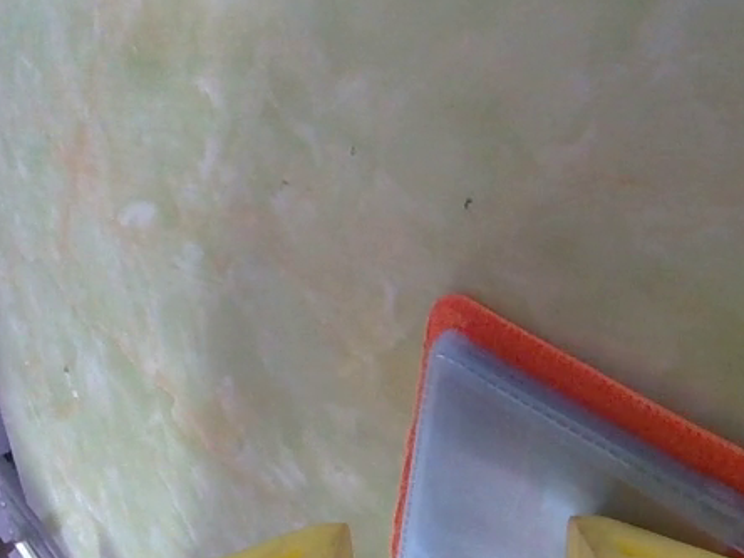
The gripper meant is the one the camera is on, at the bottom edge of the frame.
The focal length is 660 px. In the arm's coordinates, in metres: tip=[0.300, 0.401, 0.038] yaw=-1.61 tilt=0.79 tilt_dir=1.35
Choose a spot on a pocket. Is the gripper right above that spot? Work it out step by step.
Pocket: at (493, 496)
Going straight down, the gripper lands at: (525, 504)
Offset right in the image ≈ -0.007 m
Offset up in the image ≈ -0.001 m
Image right, in the arm's axes = (cos(yaw), sin(yaw)) = (cos(-1.61), sin(-1.61)) = (-0.039, -0.999)
Image up, in the arm's axes = (-sin(yaw), cos(yaw)) = (0.999, -0.039)
Move = offset right × image right + offset up × image up = -0.007 × (-0.039, -0.999) + (-0.001) × (0.999, -0.039) = (-0.001, 0.007) m
New position = tip + move = (0.300, 0.401) + (-0.001, 0.007) = (0.299, 0.408) m
Distance to move = √((-0.001)² + 0.007²) = 0.007 m
Lined up (within 0.02 m)? 0.007 < 0.02, so yes
